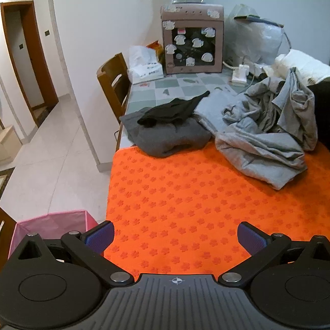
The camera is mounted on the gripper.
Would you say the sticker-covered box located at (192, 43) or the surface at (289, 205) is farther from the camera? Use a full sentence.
Comparing how far the sticker-covered box located at (192, 43) and the surface at (289, 205) are from the camera, the farther is the sticker-covered box located at (192, 43).
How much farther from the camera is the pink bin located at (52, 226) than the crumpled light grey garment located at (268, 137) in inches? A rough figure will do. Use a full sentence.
The depth of the pink bin located at (52, 226) exceeds that of the crumpled light grey garment located at (268, 137) by 6 in.
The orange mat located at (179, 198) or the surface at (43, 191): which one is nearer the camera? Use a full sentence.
Measured from the camera, the closer of the orange mat located at (179, 198) and the surface at (43, 191) is the orange mat located at (179, 198).
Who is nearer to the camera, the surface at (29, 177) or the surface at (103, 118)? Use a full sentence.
Of the two, the surface at (29, 177) and the surface at (103, 118), the one nearest the camera is the surface at (103, 118).
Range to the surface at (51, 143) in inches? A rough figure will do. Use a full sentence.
The camera sees the surface at (51, 143) at a depth of 80 in.
